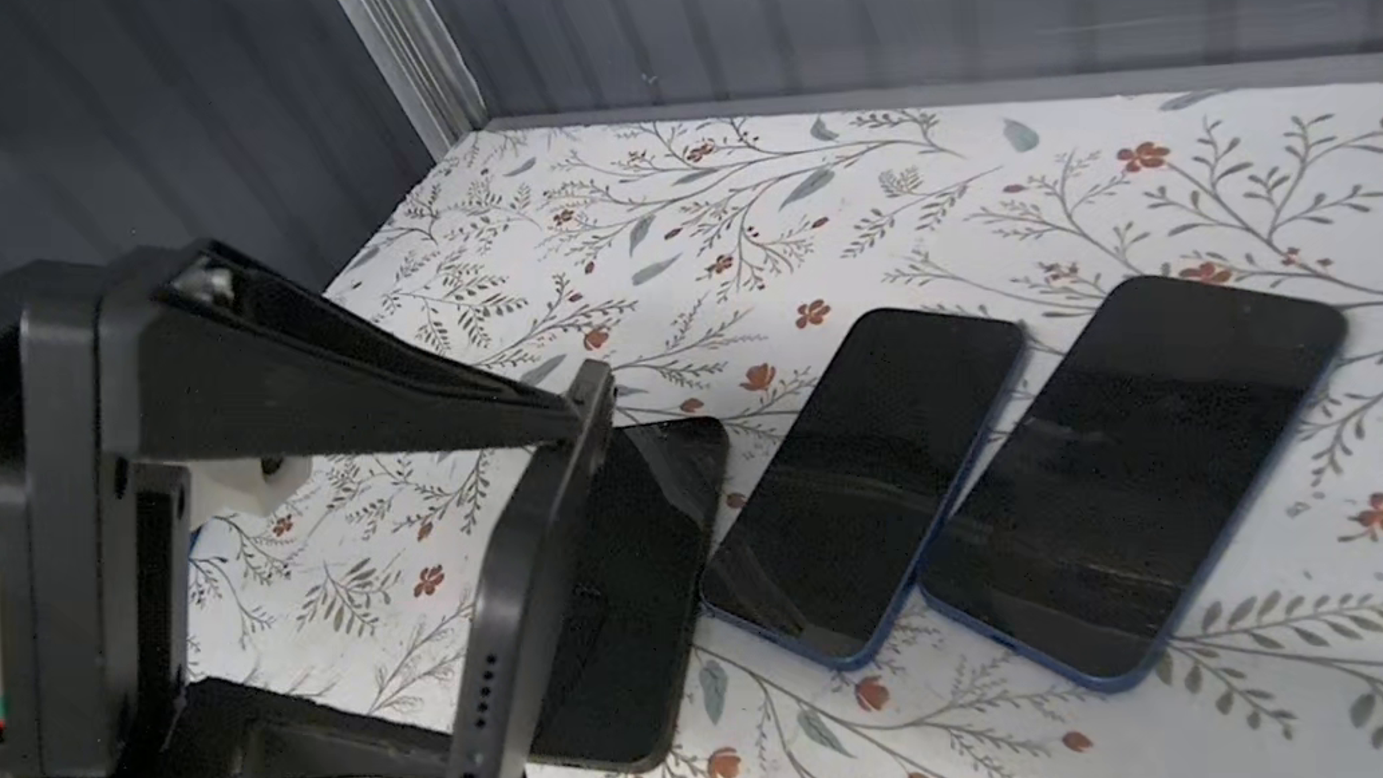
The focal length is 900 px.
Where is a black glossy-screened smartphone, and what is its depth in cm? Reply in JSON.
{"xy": [629, 615], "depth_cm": 34.9}
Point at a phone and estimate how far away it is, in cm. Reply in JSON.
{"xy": [1077, 548], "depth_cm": 28.4}
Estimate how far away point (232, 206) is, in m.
0.683
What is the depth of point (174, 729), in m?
0.187
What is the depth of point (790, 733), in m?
0.297
